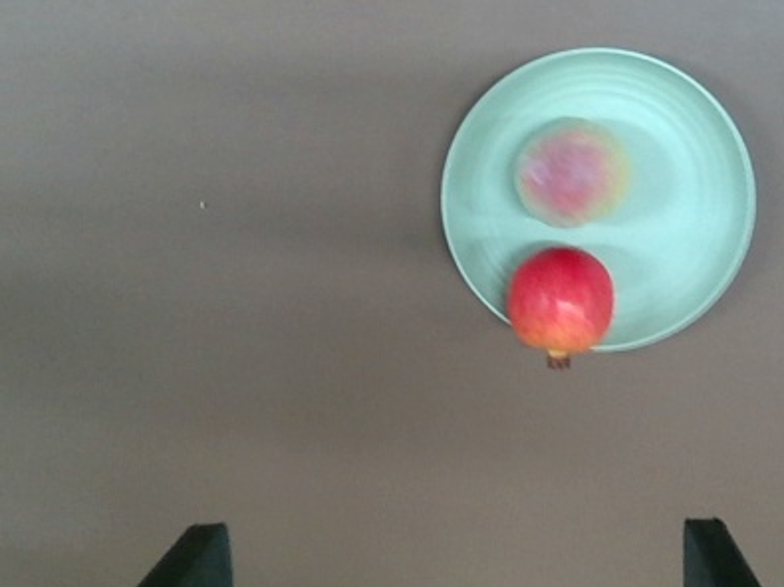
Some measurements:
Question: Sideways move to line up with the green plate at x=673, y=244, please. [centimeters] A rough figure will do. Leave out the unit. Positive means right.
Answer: 14

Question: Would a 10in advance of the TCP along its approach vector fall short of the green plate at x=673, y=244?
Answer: Yes.

